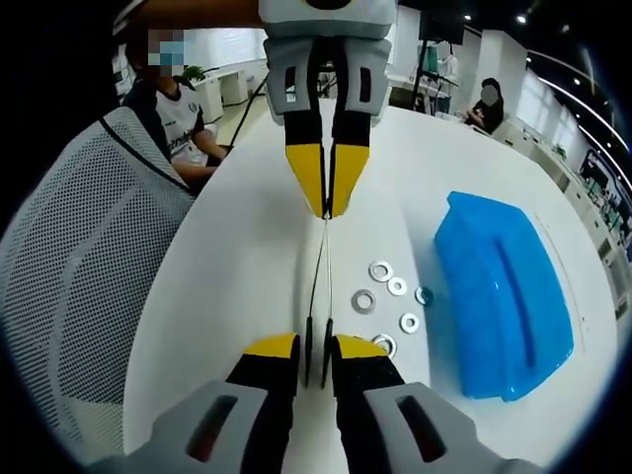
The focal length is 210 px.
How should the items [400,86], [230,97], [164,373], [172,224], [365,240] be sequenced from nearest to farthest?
[164,373] → [365,240] → [172,224] → [400,86] → [230,97]

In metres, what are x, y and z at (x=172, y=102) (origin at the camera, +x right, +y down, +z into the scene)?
(-0.471, -0.454, 0.438)

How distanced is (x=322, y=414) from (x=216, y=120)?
11.675 ft

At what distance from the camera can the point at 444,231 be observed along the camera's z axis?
16.1 centimetres

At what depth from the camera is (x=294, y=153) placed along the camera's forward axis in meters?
0.113

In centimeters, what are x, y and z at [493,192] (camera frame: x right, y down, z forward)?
(30.1, -8.5, 25.5)

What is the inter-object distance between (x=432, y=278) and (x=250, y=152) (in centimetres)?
28.7

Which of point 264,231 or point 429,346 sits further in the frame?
point 264,231

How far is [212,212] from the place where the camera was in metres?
0.199

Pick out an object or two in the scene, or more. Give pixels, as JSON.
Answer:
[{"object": "container", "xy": [504, 296]}, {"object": "tweezers", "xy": [328, 341]}]

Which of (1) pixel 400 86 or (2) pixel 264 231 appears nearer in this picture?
(2) pixel 264 231

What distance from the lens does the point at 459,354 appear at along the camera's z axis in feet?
0.373

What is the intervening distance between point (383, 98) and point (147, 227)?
0.814 ft

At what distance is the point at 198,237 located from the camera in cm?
17.8

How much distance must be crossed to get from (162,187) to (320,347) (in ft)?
0.746

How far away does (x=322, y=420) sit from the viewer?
0.092m

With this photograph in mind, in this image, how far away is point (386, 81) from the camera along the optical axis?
0.096 meters

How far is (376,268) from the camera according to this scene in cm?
16.4
